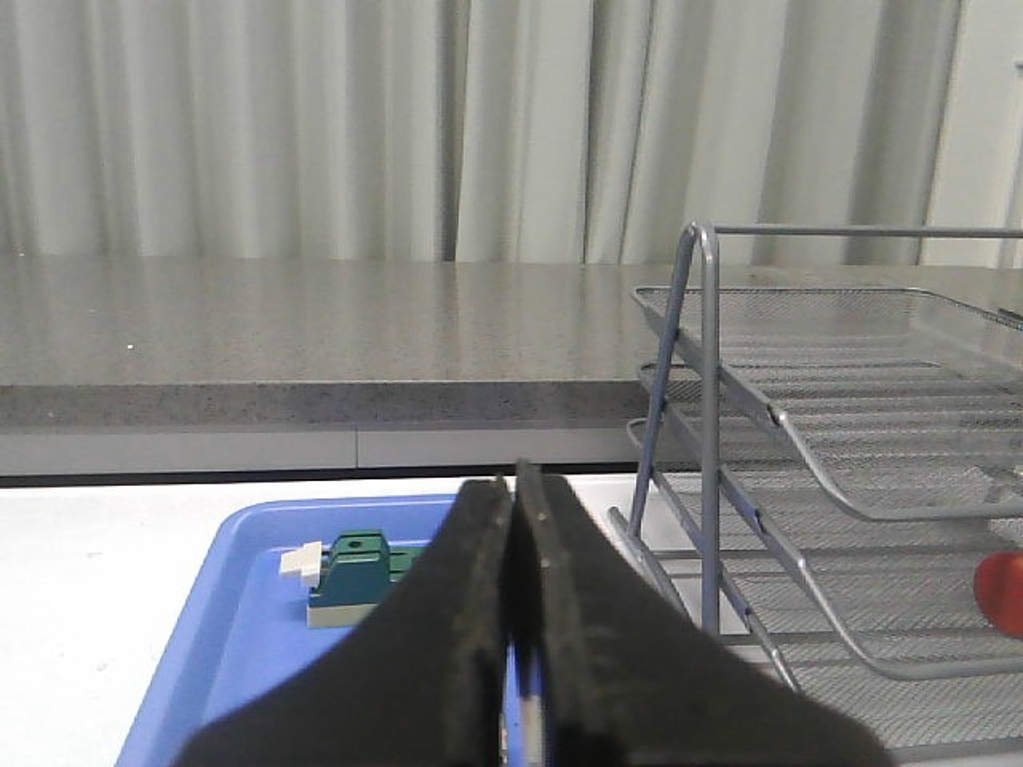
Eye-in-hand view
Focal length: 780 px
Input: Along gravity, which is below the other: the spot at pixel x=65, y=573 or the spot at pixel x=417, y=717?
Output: Of the spot at pixel x=65, y=573 and the spot at pixel x=417, y=717, the spot at pixel x=65, y=573 is lower.
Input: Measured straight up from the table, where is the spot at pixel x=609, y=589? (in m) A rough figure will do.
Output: The spot at pixel x=609, y=589 is 0.28 m above the table.
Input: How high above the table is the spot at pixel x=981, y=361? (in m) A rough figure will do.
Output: The spot at pixel x=981, y=361 is 0.11 m above the table.
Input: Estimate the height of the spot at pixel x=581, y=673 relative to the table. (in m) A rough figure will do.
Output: Relative to the table, the height of the spot at pixel x=581, y=673 is 0.28 m.
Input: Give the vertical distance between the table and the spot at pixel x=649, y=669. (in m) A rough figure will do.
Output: Relative to the table, the height of the spot at pixel x=649, y=669 is 0.28 m.
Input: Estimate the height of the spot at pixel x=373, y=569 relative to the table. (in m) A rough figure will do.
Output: Measured up from the table, the spot at pixel x=373, y=569 is at 0.03 m.
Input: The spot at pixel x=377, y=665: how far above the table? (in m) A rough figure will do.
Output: The spot at pixel x=377, y=665 is 0.28 m above the table.
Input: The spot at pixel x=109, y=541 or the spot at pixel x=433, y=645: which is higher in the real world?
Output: The one that's higher is the spot at pixel x=433, y=645.
